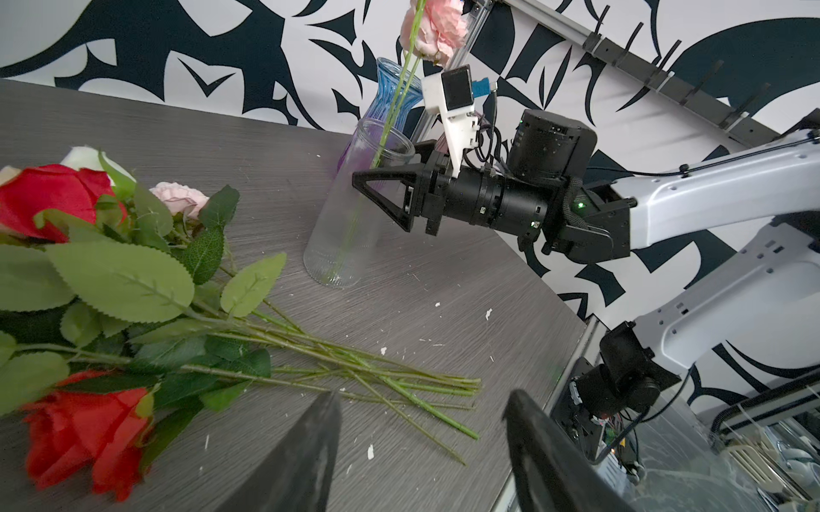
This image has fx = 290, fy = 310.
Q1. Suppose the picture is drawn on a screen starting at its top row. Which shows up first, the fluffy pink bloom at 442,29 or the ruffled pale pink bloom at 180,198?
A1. the fluffy pink bloom

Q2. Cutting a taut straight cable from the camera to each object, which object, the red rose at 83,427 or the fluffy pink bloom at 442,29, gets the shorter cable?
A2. the red rose

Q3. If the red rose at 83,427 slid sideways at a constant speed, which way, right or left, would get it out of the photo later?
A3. right

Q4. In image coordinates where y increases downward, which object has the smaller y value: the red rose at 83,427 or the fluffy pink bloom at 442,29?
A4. the fluffy pink bloom

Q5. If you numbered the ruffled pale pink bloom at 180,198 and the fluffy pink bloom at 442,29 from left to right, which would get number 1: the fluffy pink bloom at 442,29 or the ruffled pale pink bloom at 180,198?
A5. the ruffled pale pink bloom

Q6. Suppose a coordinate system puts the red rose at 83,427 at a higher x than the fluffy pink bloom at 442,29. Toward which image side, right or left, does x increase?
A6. left

